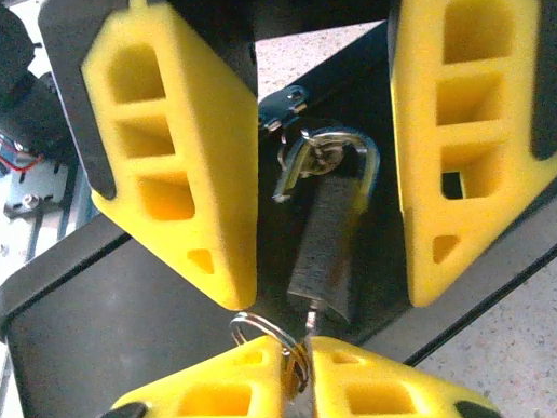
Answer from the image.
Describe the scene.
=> Yellow gripper fingers surround a padlock with a curved metal shackle, next to a metal fitting on a dark surface. Metal rings hang near the fingertips at the bottom. A pale speckled surface shows in the background.
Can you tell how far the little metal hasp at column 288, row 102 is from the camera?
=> 5.8 inches
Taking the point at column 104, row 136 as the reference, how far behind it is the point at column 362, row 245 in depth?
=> 1.3 inches
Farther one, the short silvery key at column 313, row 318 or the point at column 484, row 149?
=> the short silvery key at column 313, row 318
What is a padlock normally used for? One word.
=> Locking
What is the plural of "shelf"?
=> The plural of "shelf" is "shelves".
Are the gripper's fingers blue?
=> No, they're yellow.
